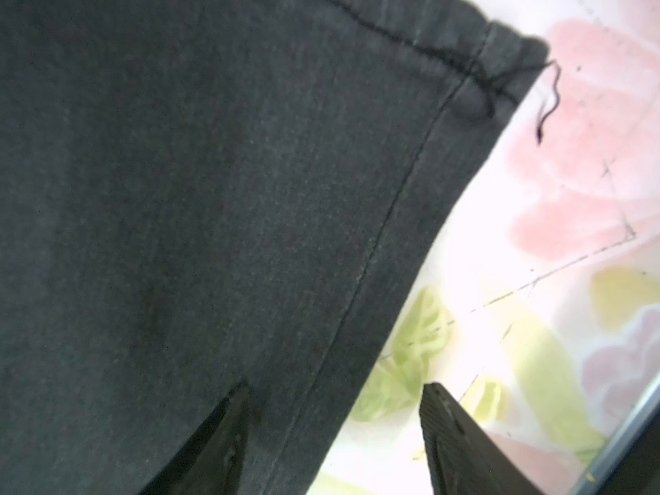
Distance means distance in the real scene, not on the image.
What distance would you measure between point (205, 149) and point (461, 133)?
7.9 centimetres

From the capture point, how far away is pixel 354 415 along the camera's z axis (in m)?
0.106

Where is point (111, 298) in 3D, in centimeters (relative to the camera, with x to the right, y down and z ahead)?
(-7.0, 1.5, 9.0)

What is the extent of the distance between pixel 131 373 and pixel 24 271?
4.3 cm

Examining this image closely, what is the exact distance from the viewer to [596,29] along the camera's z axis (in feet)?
0.275

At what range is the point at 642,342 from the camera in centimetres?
10.8

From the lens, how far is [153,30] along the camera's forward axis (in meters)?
0.075

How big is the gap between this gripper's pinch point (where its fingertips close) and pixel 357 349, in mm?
18

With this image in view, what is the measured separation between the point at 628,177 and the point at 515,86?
0.052 m

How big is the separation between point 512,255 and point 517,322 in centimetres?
2.5

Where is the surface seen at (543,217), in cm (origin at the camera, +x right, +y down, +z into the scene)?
(7.4, -1.0, 9.5)

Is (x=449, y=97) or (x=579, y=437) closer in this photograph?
(x=449, y=97)

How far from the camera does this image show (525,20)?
80mm

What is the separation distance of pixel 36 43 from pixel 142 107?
0.028 meters

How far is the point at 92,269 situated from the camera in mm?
87

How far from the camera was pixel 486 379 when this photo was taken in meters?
0.108

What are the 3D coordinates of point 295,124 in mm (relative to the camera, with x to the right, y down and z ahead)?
(-10, -34, 83)

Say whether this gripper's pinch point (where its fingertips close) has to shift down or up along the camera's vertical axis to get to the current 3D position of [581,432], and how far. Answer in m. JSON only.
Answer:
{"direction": "down", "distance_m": 0.024}

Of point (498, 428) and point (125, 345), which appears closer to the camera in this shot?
point (125, 345)

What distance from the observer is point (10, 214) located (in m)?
0.080

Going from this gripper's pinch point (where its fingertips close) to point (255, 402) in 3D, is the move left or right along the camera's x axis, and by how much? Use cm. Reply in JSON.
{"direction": "left", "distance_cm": 2.8}

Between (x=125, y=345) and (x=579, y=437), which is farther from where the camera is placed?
(x=579, y=437)

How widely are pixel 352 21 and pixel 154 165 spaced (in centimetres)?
6.9

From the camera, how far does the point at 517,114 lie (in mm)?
86

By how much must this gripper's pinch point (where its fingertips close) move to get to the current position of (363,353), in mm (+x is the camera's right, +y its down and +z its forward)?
(10, -15, 3)
